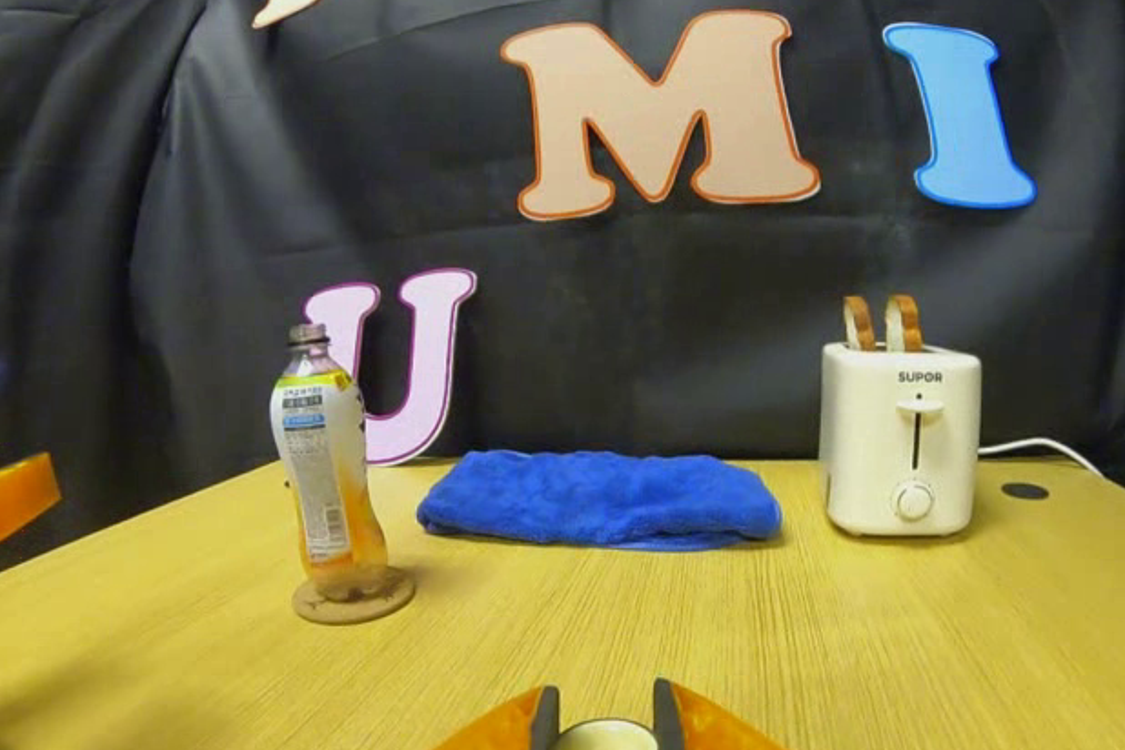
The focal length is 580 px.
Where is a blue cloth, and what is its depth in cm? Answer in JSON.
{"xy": [592, 497], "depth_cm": 53.8}
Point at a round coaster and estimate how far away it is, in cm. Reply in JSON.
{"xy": [334, 612], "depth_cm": 36.4}
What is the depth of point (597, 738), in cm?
13.4
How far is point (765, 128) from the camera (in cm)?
59.7
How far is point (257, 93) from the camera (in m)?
0.71
